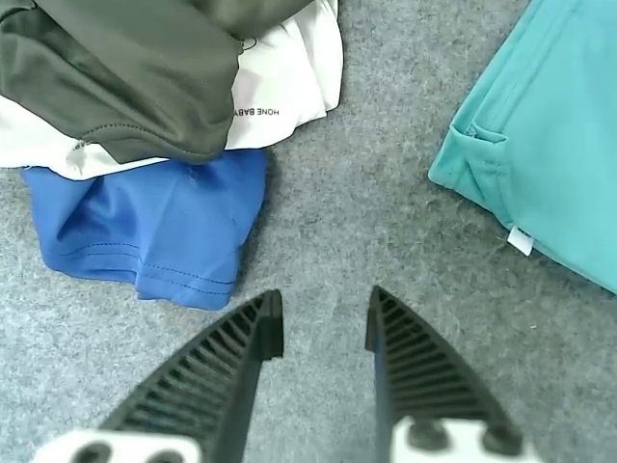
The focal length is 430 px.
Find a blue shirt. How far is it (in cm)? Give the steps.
Pixel: (155, 222)
Edge pixels: (41, 245), (251, 228)
Size in pixels = sqrt((251 - 41)^2 + (245 - 228)^2) = 211 px
Physical size: about 12.1 cm
Depth = focal length * physical size / size in pixels = 430 * 12.1 / 211 = 24.7 cm
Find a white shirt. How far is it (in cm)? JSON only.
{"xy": [290, 78], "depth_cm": 24.9}
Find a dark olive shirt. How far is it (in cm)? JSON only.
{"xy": [126, 68], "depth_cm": 20.0}
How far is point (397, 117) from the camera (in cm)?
27.4
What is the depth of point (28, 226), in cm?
27.9
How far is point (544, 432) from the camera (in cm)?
25.2
